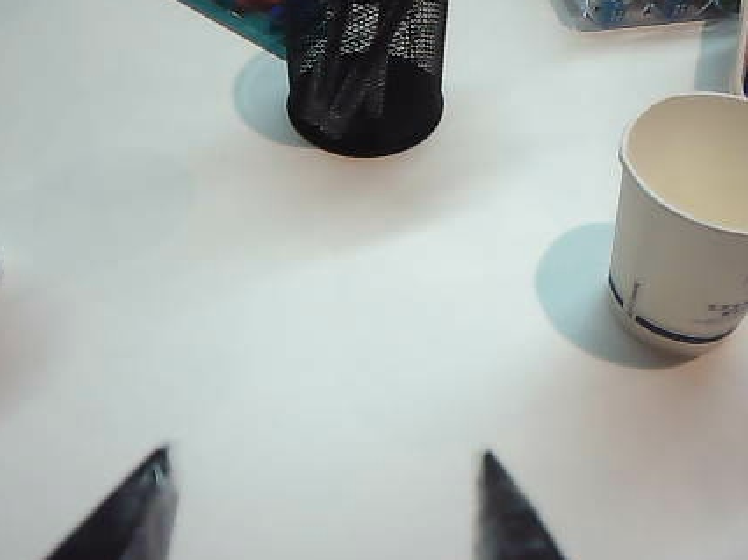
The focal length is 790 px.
Looking at this frame, how far are the fingertips from the pen container at 362,39?
Looks like 10.7 inches.
Looking at this frame, how far are the fingertips from the cup at 729,179?
Looks like 10.6 inches.
